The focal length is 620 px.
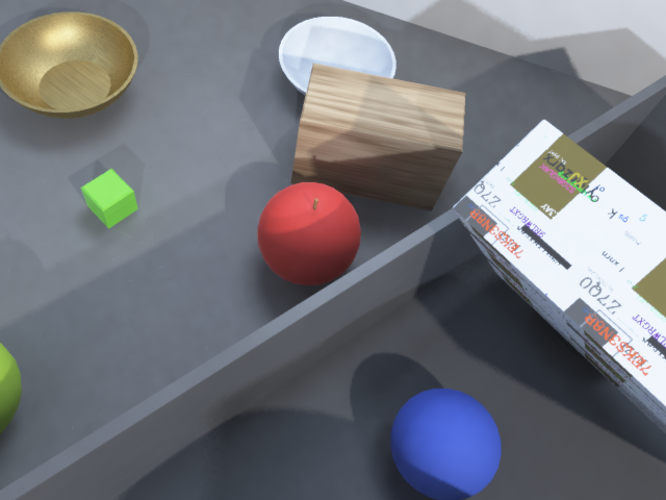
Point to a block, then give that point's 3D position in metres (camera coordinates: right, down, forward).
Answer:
(378,136), at (0.032, -0.081, 0.447)

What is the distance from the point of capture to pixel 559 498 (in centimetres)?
41.6

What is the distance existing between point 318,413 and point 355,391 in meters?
0.03

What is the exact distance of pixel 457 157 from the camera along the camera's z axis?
45.5 cm

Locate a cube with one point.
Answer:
[109, 198]

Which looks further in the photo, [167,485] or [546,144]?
[167,485]

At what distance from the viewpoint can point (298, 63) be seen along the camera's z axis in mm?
568

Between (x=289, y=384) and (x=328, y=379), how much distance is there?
0.090ft

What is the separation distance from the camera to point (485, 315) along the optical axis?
475mm

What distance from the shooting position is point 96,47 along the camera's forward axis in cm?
53.8

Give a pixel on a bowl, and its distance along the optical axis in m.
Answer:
[66, 64], 0.535 m

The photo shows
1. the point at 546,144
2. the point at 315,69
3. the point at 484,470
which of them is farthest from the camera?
the point at 315,69

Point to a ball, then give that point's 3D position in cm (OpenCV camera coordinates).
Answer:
[445, 444], at (6.4, 11.1, 35.7)

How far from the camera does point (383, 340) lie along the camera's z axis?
1.485 ft

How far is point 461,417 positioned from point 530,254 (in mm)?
115

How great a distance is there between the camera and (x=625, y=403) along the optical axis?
45.6 cm

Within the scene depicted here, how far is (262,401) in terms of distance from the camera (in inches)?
16.44

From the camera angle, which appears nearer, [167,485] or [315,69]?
[167,485]

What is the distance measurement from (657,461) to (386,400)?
190mm

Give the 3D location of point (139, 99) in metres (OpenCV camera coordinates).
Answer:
(-0.169, -0.132, 0.533)

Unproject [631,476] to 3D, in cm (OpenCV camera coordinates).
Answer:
(20.1, 15.3, 43.1)
